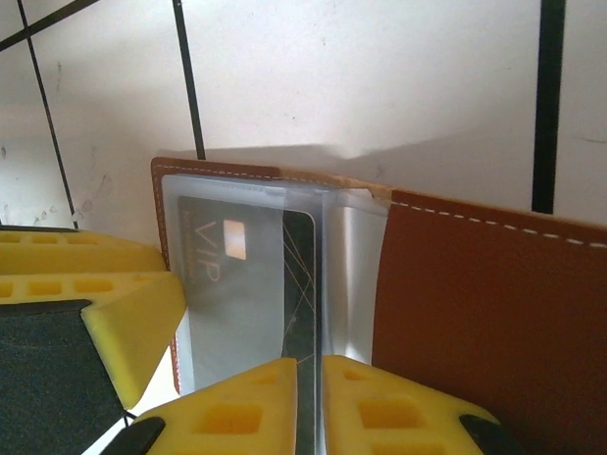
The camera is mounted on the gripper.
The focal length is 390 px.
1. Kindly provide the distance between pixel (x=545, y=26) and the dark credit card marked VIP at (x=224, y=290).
10.1 centimetres
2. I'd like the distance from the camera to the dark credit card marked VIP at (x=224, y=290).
11.8 centimetres
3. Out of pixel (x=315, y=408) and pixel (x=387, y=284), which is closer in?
pixel (x=387, y=284)
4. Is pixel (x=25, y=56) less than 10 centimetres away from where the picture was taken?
nope
